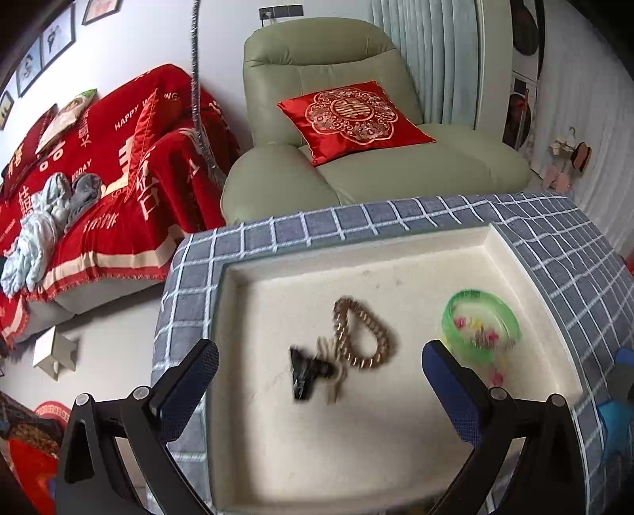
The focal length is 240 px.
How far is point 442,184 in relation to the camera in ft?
1.721

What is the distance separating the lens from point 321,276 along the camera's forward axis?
0.236 metres

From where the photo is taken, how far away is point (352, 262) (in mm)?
237

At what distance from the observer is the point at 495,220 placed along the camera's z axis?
0.276m

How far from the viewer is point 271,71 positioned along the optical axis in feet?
2.433

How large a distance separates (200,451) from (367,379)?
0.145 m

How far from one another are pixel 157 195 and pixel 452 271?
71.3 centimetres

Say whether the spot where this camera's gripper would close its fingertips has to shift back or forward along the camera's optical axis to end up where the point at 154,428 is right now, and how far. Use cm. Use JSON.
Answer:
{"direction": "back", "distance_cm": 8.2}

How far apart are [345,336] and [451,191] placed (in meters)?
0.524

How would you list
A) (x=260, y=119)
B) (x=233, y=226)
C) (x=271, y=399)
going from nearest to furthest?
1. (x=271, y=399)
2. (x=233, y=226)
3. (x=260, y=119)

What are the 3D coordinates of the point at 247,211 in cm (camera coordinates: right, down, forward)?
(-14.4, -11.7, 46.0)

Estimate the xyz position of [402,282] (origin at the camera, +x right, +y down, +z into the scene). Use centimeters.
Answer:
(7.8, 1.1, 22.2)

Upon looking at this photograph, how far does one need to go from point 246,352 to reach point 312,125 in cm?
72.7

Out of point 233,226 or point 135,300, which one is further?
point 135,300

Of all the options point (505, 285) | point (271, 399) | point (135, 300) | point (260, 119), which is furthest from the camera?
point (135, 300)

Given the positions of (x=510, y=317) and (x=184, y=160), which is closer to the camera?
(x=510, y=317)

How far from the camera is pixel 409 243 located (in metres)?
0.230

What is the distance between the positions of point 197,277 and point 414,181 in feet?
1.669

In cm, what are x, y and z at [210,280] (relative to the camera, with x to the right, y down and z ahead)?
(-12.1, 1.1, 25.0)

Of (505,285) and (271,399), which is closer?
(271,399)

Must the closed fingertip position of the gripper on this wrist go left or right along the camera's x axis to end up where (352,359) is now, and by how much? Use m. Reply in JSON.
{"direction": "right", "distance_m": 0.024}

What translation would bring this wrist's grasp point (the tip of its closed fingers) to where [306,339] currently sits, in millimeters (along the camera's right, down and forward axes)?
(-11, 21, 64)

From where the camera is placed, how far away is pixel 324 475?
4.80 inches

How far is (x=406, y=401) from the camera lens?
15.1 centimetres

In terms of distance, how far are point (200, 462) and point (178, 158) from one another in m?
0.671

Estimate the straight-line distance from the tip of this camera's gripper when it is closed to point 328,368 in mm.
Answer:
50

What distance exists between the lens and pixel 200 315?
0.220 meters
